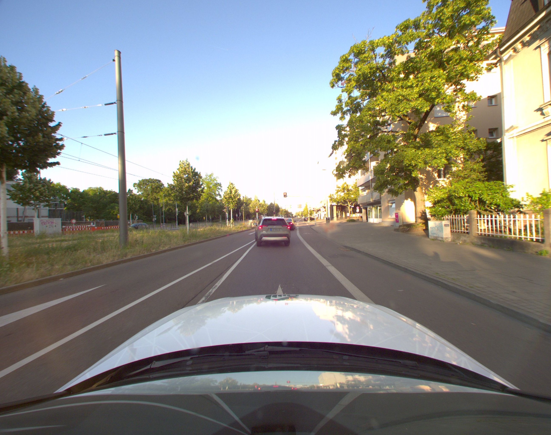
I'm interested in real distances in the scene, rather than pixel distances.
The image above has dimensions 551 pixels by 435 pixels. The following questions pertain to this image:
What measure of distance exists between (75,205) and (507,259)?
9287 centimetres

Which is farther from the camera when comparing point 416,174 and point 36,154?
point 416,174

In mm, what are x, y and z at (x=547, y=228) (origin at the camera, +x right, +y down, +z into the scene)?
(8931, 395, 6867)

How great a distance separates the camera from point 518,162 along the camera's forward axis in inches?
399

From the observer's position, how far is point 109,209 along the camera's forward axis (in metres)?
58.4

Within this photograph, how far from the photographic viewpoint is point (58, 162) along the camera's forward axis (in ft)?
24.2

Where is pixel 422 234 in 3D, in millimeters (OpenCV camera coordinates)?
(8926, 1118, 12819)

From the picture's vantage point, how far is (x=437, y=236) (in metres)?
10.2

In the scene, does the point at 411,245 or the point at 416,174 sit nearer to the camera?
the point at 411,245

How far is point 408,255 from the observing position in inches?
286

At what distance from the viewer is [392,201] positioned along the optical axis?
836 inches

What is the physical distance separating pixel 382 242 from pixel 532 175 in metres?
7.18

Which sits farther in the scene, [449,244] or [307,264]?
[449,244]

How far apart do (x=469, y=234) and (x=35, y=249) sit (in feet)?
53.1

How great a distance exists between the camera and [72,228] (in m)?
30.6

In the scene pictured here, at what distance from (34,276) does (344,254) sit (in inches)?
374

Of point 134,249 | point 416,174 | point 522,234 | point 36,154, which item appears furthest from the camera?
point 416,174

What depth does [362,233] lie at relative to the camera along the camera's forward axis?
1603cm

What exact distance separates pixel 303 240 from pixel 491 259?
9341mm

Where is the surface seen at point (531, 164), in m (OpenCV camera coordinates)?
(11.68, -2.34, 9.53)

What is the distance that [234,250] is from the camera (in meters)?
10.0

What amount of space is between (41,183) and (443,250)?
29.6m

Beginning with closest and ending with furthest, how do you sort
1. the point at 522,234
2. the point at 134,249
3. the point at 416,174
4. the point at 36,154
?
the point at 36,154, the point at 522,234, the point at 134,249, the point at 416,174
